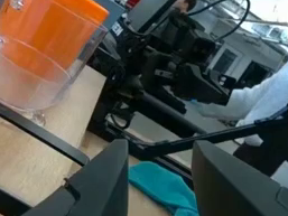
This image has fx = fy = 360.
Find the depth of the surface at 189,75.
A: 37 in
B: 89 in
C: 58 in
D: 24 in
D: 24 in

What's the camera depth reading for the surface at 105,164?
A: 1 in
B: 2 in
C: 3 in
C: 3 in

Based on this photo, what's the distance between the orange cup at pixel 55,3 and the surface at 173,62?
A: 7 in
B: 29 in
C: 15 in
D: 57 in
C: 15 in

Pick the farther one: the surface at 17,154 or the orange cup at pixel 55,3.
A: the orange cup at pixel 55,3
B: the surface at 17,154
A: the orange cup at pixel 55,3

